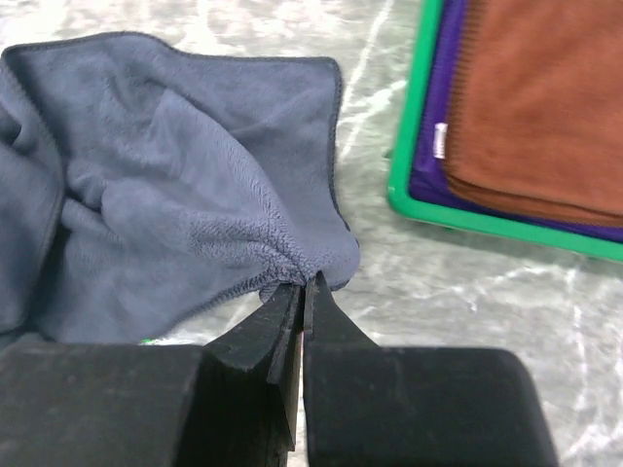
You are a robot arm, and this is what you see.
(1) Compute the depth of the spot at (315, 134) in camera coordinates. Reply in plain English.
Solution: Depth: 29.5 cm.
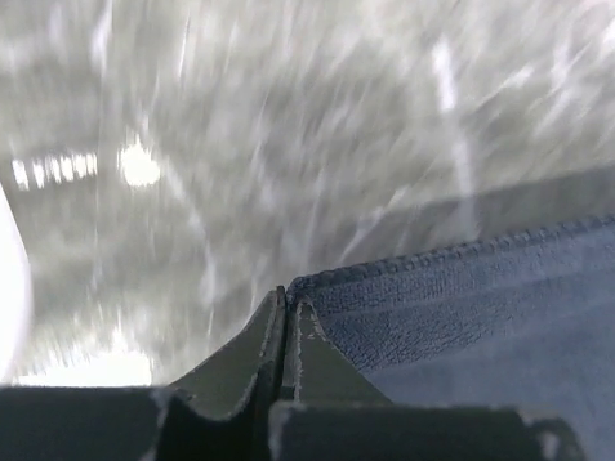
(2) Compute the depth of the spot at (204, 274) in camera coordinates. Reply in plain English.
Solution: Depth: 21.4 cm.
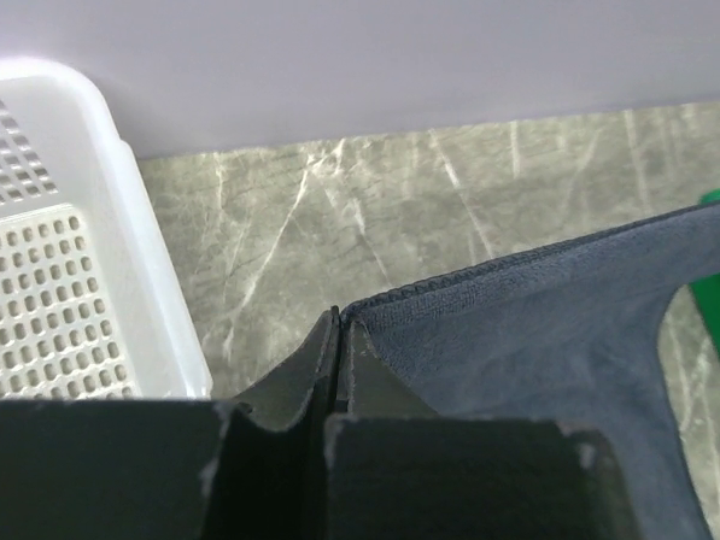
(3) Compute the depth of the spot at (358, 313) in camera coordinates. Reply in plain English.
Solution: Depth: 14.7 cm.
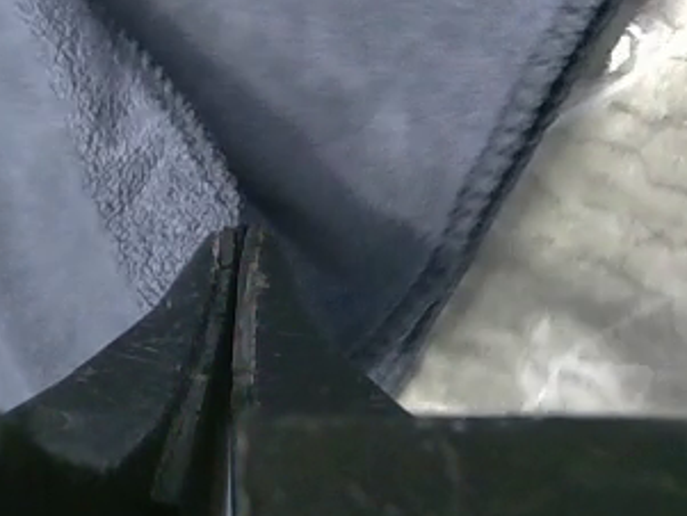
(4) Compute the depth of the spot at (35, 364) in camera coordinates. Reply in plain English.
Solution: Depth: 26.6 cm.
